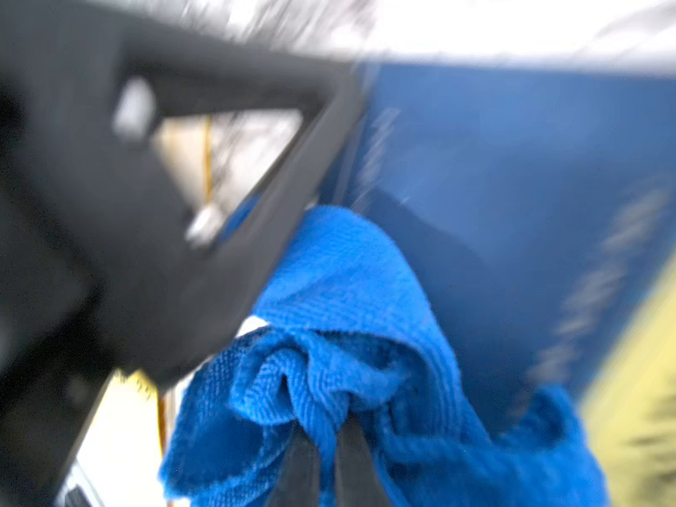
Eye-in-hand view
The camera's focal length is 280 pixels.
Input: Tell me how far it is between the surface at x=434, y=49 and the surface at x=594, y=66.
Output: 3.7cm.
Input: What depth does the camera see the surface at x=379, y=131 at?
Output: 9.3cm.
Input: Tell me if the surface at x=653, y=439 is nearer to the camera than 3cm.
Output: Nope.
